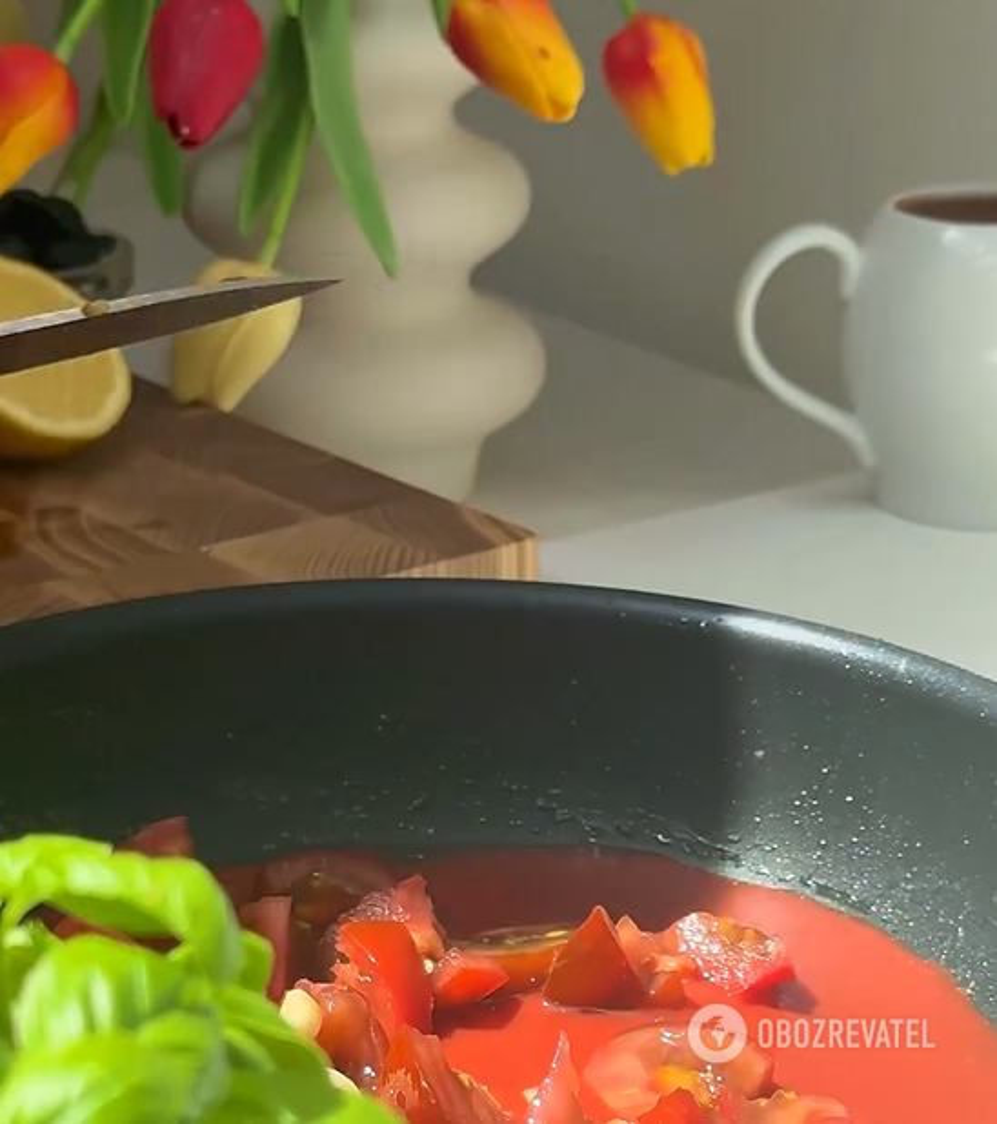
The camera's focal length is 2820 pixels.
what's the real distance the green leaf of tulip at column 275, row 122 to the mug handle at column 752, row 337
Use m. Answer in a sentence.
Answer: The actual distance between the green leaf of tulip at column 275, row 122 and the mug handle at column 752, row 337 is close to 0.170 metres.
0.66 metres — is the green leaf of tulip at column 275, row 122 closer than that to the camera?
Answer: no
What's the length of the vector from the surface at column 42, row 537 to the surface at column 936, row 244 (m)? Answer in a sentence.
Answer: The segment joining the surface at column 42, row 537 and the surface at column 936, row 244 has a length of 0.283 metres.
Any idea how far the chopped tomato at column 655, row 1064 is from the surface at column 184, row 944 (m)? Answer in a sentence.
Answer: The chopped tomato at column 655, row 1064 and the surface at column 184, row 944 are 0.206 metres apart.
Quick one: depth of the chopped tomato at column 655, row 1064 (m)? Answer in a sentence.
Answer: The camera is separated from the chopped tomato at column 655, row 1064 by 0.646 metres.
